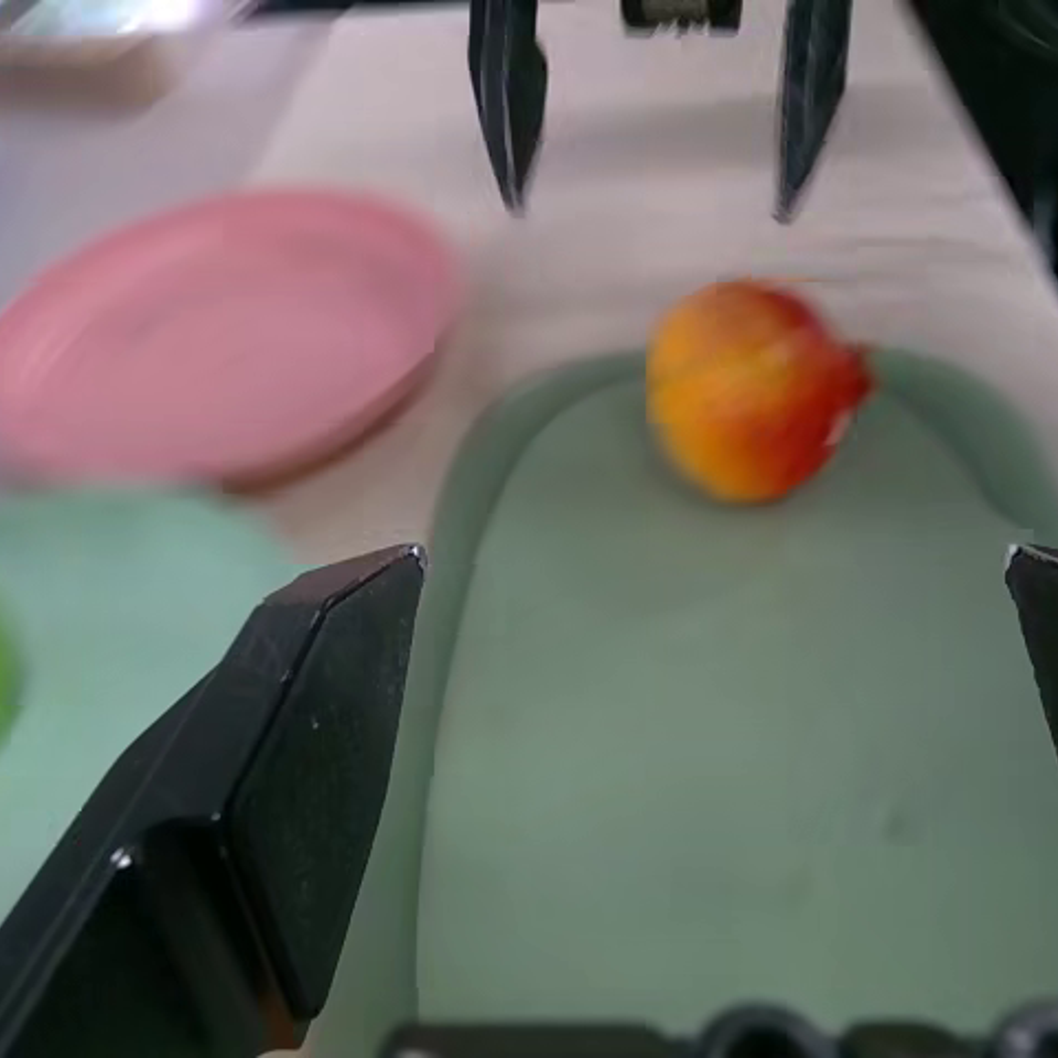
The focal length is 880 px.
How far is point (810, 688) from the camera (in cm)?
24.2
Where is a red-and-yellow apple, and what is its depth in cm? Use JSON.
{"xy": [752, 386], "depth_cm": 25.4}
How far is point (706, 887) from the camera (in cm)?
20.8
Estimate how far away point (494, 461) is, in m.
0.31
